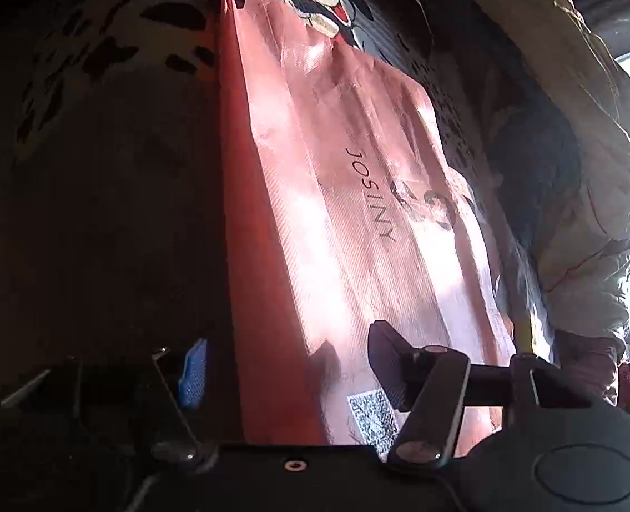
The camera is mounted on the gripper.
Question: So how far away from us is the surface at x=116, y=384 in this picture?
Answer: 77 mm

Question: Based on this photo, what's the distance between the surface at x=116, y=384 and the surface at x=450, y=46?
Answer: 912 mm

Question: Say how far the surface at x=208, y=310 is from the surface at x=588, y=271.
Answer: 1010 mm

